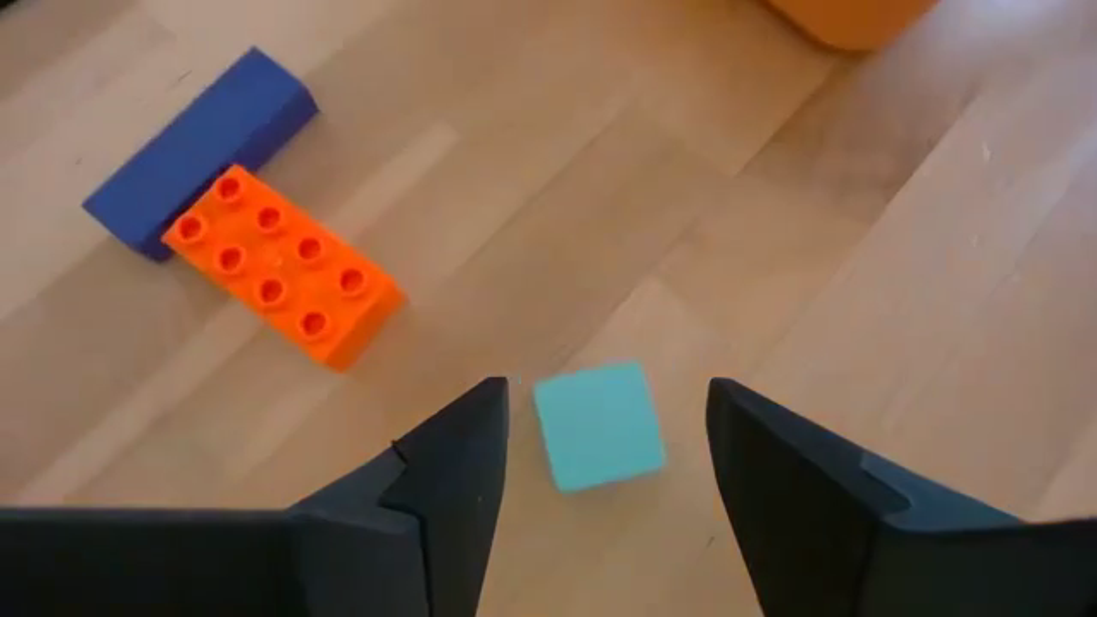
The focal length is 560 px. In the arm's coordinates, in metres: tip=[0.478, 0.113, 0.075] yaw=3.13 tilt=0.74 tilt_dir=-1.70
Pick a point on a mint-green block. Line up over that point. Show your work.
Mint-green block: at (599, 425)
Where the gripper would land: (576, 442)
Gap right in the picture ≈ 0.006 m
Gap up in the picture ≈ 0.005 m
Picture right, in the arm's axes = (cos(yaw), sin(yaw)) = (cos(3.13), sin(3.13)) = (-1.000, 0.012)
Picture up, in the arm's axes = (-sin(yaw), cos(yaw)) = (-0.012, -1.000)
Move = gap right · picture right + gap up · picture up = 0.006 · (-1.000, 0.012) + 0.005 · (-0.012, -1.000) = (-0.006, -0.005) m
Goal = tip + move = (0.478, 0.113) + (-0.006, -0.005) = (0.472, 0.108) m
Distance to move = √((-0.006)² + (-0.005)²) = 0.008 m
Lined up to begin with (within 0.02 m)? 0.008 < 0.02, so yes
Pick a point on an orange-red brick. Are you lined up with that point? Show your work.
Orange-red brick: at (285, 266)
Where the gripper would land: (576, 442)
Gap right in the picture ≈ -0.087 m
Gap up in the picture ≈ 0.053 m
Picture right, in the arm's axes = (cos(yaw), sin(yaw)) = (cos(3.13), sin(3.13)) = (-1.000, 0.012)
Picture up, in the arm's axes = (-sin(yaw), cos(yaw)) = (-0.012, -1.000)
Move = gap right · picture right + gap up · picture up = -0.087 · (-1.000, 0.012) + 0.053 · (-0.012, -1.000) = (0.086, -0.054) m
Goal = tip + move = (0.478, 0.113) + (0.086, -0.054) = (0.564, 0.059) m
Distance to move = √(0.086² + (-0.054)²) = 0.102 m
Lined up (within 0.02 m)? 0.102 ≥ 0.02, so no
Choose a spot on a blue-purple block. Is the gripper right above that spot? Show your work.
Blue-purple block: at (196, 153)
Where the gripper would land: (576, 442)
Gap right in the picture ≈ -0.121 m
Gap up in the picture ≈ 0.091 m
Picture right, in the arm's axes = (cos(yaw), sin(yaw)) = (cos(3.13), sin(3.13)) = (-1.000, 0.012)
Picture up, in the arm's axes = (-sin(yaw), cos(yaw)) = (-0.012, -1.000)
Move = gap right · picture right + gap up · picture up = -0.121 · (-1.000, 0.012) + 0.091 · (-0.012, -1.000) = (0.120, -0.092) m
Goal = tip + move = (0.478, 0.113) + (0.120, -0.092) = (0.598, 0.021) m
Distance to move = √(0.120² + (-0.092)²) = 0.151 m
Lined up (within 0.02 m)? 0.151 ≥ 0.02, so no
